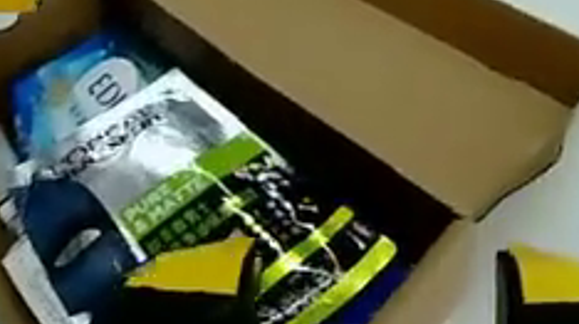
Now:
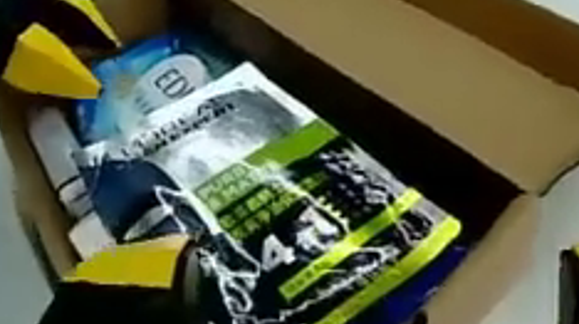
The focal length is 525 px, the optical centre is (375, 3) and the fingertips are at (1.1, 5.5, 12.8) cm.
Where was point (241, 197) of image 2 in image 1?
[167, 218]
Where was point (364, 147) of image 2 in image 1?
[293, 162]
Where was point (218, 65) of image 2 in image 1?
[151, 69]
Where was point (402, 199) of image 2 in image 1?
[333, 218]
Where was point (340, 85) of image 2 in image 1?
[267, 96]
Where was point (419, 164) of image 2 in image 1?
[351, 181]
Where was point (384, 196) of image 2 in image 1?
[314, 216]
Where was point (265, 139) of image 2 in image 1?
[193, 154]
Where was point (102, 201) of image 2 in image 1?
[32, 224]
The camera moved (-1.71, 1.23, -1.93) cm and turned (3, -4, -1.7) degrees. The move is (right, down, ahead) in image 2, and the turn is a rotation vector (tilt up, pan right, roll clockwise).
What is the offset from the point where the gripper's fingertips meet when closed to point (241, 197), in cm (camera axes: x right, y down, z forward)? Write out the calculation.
In image 1: (167, 218)
Lens distortion: too large to triangulate
Depth by eye ≈ 21.2 cm
Right of the camera ≈ -5.8 cm
Down from the camera ≈ 8.5 cm
From the fingertips = (right, down, depth) − fingertips = (-5.8, 8.5, 21.2) − (1.1, 5.5, 12.8) = (-6.9, 3.0, 8.4) cm
Between the fingers? no
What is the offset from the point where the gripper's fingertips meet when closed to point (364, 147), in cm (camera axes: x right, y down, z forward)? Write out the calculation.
In image 1: (293, 162)
Lens distortion: small
Corrected for the turn = (293, 162) rotated by (-3, 4, 1.7) degrees = (324, 189)
Parallax in y = 189 − 147 = 42 px
Pixels from centre = 189 − 3 = 186 px
Depth = (focal length × move down − pixels from centre × move ahead) ÷ parallax = (525 × 1.23 − 186 × (-1.93)) ÷ 42 = (645.75 − (-358.98)) ÷ 42 = 1004.73 ÷ 42 = 23.9 cm
Right of the camera ≈ -0.5 cm
Down from the camera ≈ 6.7 cm
From the fingertips = (right, down, depth) − fingertips = (-0.5, 6.7, 23.9) − (1.1, 5.5, 12.8) = (-1.6, 1.2, 11.1) cm
Between the fingers? no
